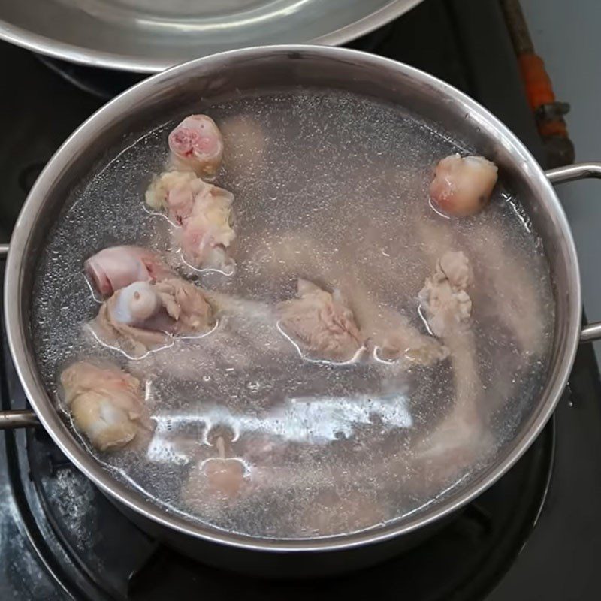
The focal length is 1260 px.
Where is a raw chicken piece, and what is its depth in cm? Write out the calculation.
Position in the image: (466, 379)
Opposite edges: (451, 251), (455, 474)
Span in the image = √((455 − 451)² + (474 − 251)²) = 223 px
Real span ≈ 10.5 cm
Distance from the camera = focal length × real span ÷ span in the image = 1260 × 10.5 ÷ 223 = 59.3 cm
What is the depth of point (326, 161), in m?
0.642
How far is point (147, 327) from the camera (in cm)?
58.5
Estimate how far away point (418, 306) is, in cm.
60.2
